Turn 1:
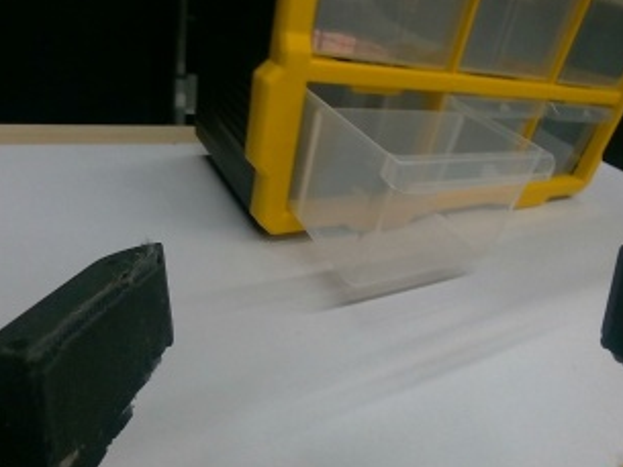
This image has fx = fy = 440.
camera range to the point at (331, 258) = 0.251m.
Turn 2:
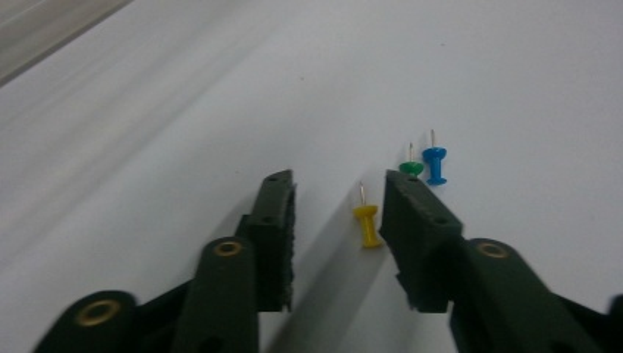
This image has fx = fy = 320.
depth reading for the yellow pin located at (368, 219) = 0.112m.
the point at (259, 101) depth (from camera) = 0.134m.
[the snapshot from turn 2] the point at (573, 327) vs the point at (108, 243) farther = The point at (108, 243).
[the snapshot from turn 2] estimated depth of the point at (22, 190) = 0.111m.
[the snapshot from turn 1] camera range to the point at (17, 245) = 0.264m.
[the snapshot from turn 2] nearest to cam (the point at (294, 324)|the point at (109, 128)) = The point at (294, 324).
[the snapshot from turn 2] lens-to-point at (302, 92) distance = 0.138m.
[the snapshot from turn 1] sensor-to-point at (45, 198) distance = 0.307m.
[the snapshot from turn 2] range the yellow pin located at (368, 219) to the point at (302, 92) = 0.062m.
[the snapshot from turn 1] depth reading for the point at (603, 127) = 0.434m.
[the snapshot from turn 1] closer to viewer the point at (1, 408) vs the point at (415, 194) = The point at (1, 408).
